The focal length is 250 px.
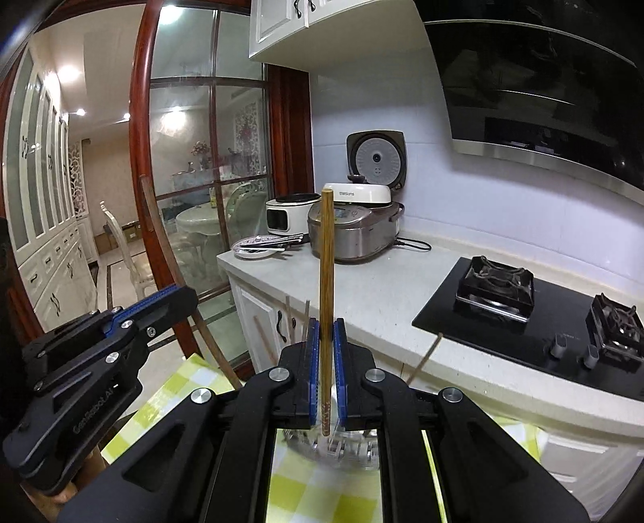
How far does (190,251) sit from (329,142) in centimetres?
82.2

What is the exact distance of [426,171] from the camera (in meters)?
0.846

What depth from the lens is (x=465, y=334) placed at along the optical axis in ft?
1.440

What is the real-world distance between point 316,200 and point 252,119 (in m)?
0.563

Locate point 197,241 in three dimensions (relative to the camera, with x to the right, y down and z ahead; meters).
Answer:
(-0.564, -0.108, 1.000)

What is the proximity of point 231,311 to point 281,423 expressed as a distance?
4.214 ft

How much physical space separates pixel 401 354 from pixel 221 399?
44.2cm

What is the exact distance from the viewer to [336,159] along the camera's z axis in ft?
3.639

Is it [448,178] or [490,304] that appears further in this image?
[448,178]

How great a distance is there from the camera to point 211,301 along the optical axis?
1122mm

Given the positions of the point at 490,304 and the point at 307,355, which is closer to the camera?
the point at 307,355

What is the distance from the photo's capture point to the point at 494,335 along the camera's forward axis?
16.55 inches

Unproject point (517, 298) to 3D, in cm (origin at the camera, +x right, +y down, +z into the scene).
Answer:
(45.6, 7.8, 45.3)

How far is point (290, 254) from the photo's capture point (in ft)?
2.948

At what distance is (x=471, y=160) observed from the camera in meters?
0.706

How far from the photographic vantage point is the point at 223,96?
86.4cm

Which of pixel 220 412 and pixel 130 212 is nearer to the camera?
pixel 220 412

